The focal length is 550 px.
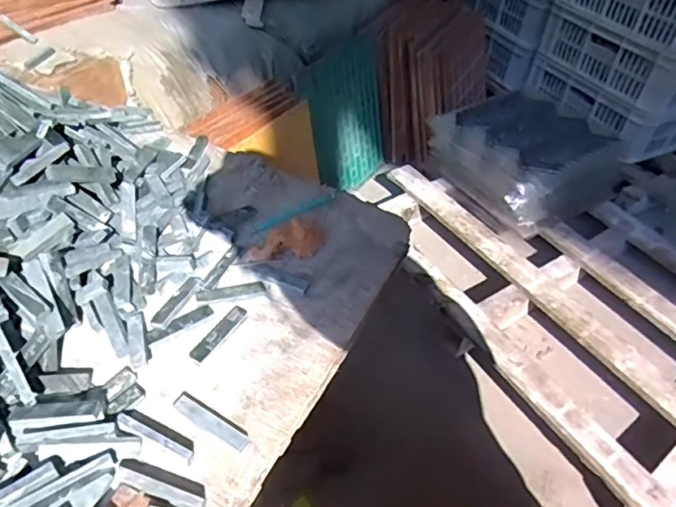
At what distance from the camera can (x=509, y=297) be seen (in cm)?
105.9

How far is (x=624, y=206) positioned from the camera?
1368mm

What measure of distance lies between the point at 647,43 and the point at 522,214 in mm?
715

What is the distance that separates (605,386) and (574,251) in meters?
0.301

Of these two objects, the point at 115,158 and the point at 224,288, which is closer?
the point at 224,288

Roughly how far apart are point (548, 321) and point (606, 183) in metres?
0.457

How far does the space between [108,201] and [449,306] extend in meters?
0.672

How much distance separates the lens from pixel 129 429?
1.262 ft

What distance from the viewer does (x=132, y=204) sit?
509mm

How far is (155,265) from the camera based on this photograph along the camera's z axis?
481mm

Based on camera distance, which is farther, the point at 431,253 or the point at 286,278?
the point at 431,253

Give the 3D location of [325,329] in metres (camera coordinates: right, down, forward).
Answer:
(-0.011, 0.066, 0.472)

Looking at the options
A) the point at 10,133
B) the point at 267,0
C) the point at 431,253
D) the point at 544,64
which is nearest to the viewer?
the point at 10,133

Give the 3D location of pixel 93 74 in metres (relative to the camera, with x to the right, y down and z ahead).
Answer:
(-0.378, -0.278, 0.847)

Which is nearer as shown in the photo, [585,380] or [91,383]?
[91,383]

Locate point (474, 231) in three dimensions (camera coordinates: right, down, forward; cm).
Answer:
(29.2, -4.8, 117.4)

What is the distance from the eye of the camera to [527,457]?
893mm

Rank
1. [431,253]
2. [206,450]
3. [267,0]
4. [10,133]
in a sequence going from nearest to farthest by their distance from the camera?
[206,450] → [10,133] → [267,0] → [431,253]

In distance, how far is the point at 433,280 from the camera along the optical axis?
1.055 m

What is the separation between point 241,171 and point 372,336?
640 mm

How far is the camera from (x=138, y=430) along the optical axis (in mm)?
384

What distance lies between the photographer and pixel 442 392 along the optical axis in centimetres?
95.0

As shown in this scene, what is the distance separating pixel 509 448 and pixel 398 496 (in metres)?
0.205
